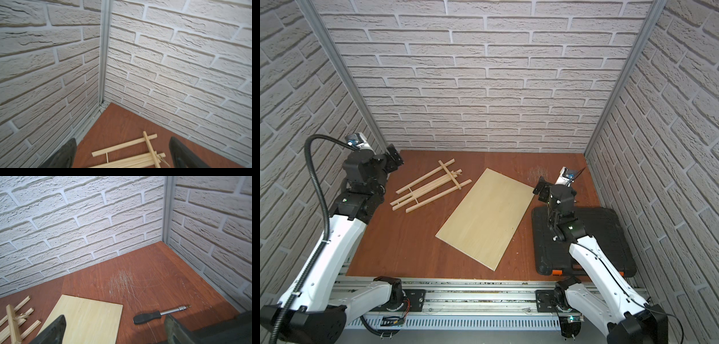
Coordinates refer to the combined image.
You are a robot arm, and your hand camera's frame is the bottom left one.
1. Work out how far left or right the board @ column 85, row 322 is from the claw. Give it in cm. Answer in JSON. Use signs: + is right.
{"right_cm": -10.9}
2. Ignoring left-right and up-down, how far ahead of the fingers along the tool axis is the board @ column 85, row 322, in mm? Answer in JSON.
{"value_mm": 169}
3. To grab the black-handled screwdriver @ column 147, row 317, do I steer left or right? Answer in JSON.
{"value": "right"}
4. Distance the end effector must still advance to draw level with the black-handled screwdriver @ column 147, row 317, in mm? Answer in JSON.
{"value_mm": 146}
